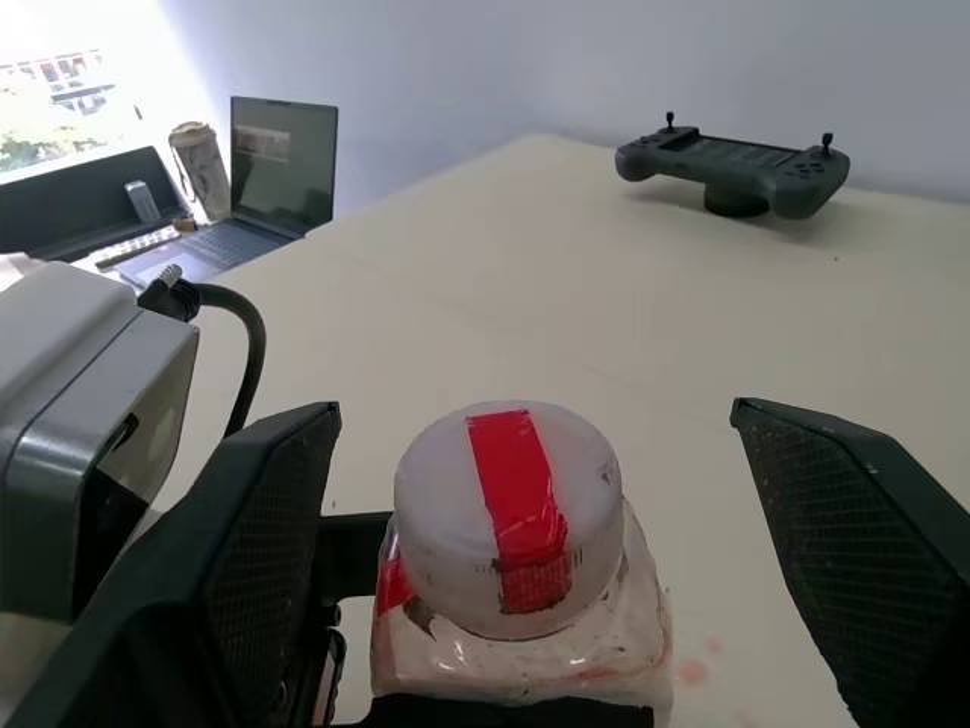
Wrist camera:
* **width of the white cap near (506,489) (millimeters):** 34
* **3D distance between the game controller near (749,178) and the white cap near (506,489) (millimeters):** 534
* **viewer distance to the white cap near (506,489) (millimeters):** 89
